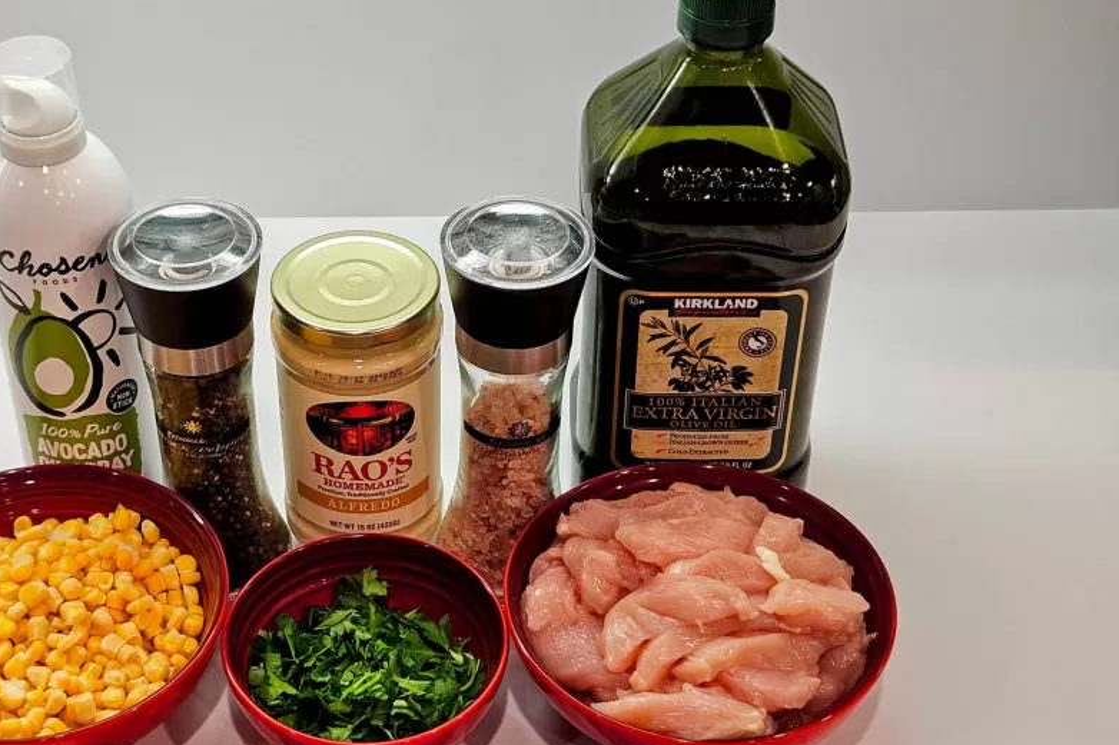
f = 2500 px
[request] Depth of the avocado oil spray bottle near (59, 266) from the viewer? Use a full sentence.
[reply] The distance from the camera to the avocado oil spray bottle near (59, 266) is 112.3 cm.
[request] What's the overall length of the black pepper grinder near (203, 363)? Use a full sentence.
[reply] The length of the black pepper grinder near (203, 363) is about 17.5 cm.
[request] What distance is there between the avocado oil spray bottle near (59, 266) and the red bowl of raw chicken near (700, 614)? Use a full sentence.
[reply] Measured point to point, the avocado oil spray bottle near (59, 266) and the red bowl of raw chicken near (700, 614) are 32.4 cm apart.
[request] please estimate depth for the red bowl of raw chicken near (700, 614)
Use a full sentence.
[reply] The camera's distance to the red bowl of raw chicken near (700, 614) comes out to 106.5 cm.
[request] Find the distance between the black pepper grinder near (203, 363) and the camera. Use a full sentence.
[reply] The black pepper grinder near (203, 363) sits 111.7 cm from the camera.
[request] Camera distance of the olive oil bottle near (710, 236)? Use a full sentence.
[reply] The range from the camera to the olive oil bottle near (710, 236) is 110.6 cm.
